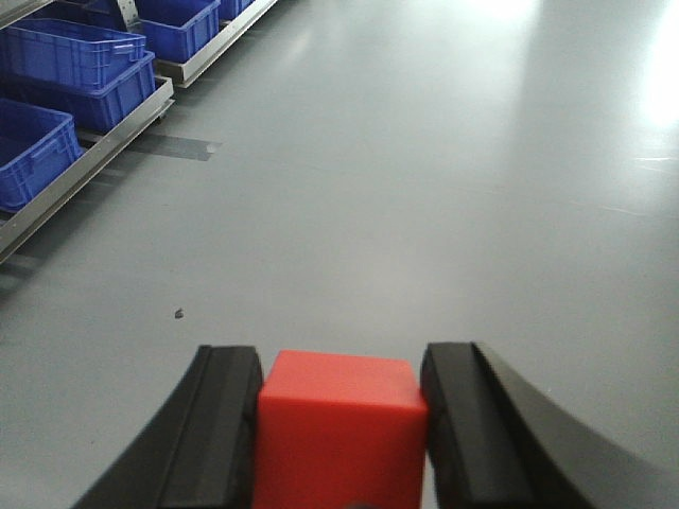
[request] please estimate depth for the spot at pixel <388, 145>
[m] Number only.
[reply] 1.991
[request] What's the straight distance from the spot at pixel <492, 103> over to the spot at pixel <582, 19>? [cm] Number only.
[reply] 89.7
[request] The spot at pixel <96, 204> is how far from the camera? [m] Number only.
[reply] 1.923
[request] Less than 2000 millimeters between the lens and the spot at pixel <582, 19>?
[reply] no
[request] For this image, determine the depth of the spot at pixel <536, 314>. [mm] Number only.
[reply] 1348
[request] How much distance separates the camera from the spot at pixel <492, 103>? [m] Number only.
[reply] 2.124
